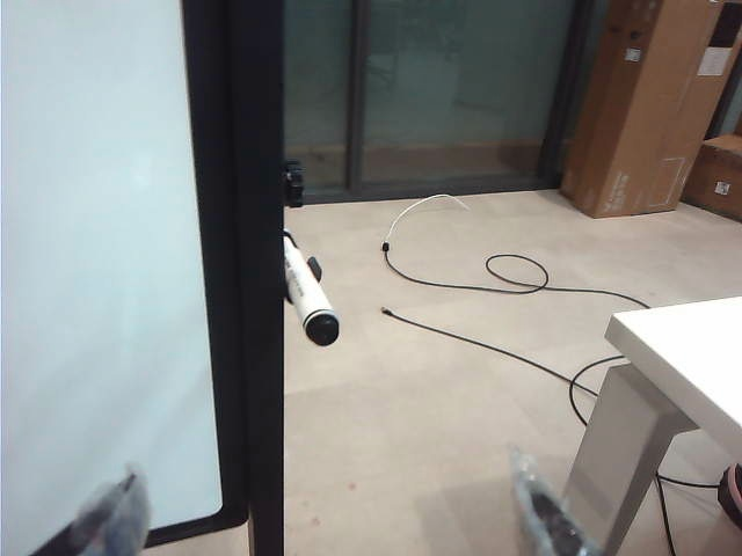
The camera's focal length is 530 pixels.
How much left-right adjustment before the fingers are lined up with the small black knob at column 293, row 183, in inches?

left 1.3 in

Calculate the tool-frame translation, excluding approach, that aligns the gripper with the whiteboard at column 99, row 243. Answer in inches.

left 4.5 in / down 1.0 in

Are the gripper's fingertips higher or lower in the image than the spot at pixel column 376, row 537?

higher

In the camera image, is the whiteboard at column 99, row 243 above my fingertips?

yes

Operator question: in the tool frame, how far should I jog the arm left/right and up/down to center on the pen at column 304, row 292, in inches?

left 1.1 in / down 2.1 in

